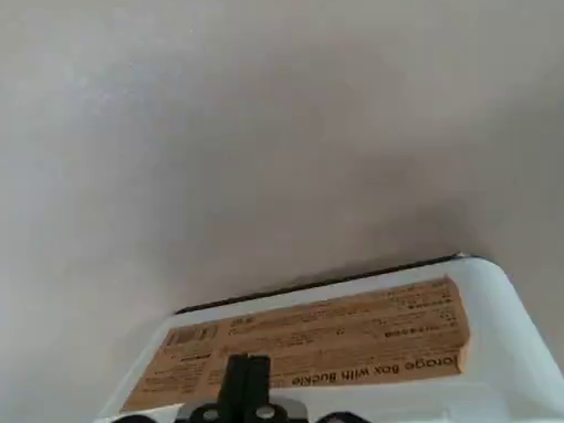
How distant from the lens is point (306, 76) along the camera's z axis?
0.19m

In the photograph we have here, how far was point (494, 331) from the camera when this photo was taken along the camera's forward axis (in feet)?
0.52

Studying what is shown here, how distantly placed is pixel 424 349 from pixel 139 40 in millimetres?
178

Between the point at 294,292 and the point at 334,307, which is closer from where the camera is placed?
the point at 334,307

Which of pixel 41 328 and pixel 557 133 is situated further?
pixel 41 328

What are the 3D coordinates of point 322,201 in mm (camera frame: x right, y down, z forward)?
(20, -5, 214)

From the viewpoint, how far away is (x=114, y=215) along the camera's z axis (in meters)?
0.24

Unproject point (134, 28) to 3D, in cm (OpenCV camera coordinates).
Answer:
(-6.6, -8.2, 19.1)

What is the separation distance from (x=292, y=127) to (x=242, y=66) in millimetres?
35

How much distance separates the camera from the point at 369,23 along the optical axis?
174 millimetres

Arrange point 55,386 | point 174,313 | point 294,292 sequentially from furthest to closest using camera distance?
point 55,386 > point 174,313 > point 294,292

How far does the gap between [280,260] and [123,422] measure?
0.461 ft

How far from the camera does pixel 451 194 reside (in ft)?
0.66

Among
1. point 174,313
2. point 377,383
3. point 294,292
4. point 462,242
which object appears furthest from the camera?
point 174,313

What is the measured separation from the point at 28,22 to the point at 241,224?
0.14 meters

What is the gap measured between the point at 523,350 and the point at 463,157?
0.278 ft

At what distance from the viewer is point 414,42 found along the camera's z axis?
17.4cm

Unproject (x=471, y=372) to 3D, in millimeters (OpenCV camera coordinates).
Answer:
(64, 54, 143)

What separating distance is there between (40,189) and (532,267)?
0.27m

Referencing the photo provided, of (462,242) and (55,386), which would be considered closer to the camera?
(462,242)

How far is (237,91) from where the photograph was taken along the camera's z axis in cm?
19.6

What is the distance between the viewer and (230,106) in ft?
0.65

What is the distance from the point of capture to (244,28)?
0.18 meters
